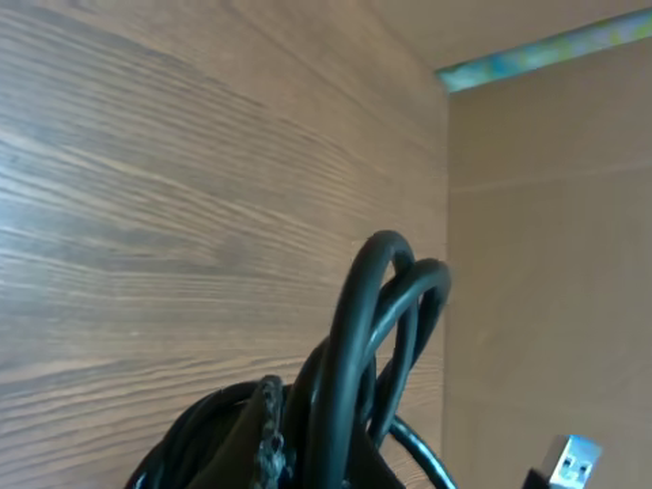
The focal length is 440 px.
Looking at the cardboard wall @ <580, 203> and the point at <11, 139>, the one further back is the cardboard wall @ <580, 203>.
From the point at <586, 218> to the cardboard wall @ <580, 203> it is 26 mm.
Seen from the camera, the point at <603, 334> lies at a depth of 687 mm.
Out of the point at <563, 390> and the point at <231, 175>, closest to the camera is the point at <231, 175>.
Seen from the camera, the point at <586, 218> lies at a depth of 726 mm.
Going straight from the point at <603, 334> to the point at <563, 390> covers 108 mm.
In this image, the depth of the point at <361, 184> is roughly 648 mm.
